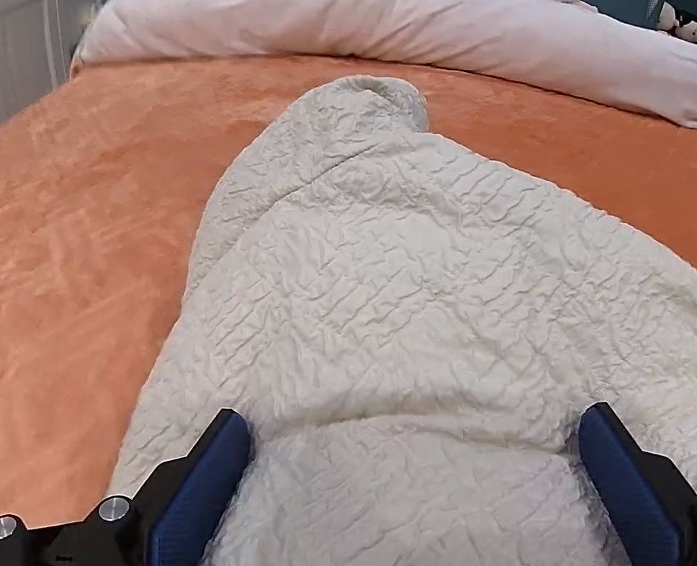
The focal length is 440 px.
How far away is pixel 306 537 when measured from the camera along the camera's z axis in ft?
0.30

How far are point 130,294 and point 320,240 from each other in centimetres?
17.3

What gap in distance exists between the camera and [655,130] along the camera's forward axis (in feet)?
1.95

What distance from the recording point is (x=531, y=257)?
135 mm

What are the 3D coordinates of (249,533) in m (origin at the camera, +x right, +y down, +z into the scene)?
(-0.025, 0.058, 0.091)

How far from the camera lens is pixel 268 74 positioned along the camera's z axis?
66.3 centimetres

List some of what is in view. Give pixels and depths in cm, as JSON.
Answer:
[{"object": "cream crinkled garment", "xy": [447, 317], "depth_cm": 12.8}, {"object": "rolled pale pink duvet", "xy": [412, 14], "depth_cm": 66.4}]

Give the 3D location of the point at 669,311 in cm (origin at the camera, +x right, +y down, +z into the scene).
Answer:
(10.4, 0.9, 11.7)

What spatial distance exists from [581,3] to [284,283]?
60.02 inches

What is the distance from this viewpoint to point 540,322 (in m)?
0.12

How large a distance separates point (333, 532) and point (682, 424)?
0.10m

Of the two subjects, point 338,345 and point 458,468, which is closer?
point 458,468

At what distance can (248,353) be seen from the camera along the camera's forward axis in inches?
5.16

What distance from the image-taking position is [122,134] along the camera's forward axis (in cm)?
47.9

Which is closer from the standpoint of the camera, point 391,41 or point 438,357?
point 438,357

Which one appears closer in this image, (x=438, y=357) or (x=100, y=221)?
(x=438, y=357)

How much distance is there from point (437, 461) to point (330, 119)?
149 mm

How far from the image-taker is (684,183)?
43.1 cm
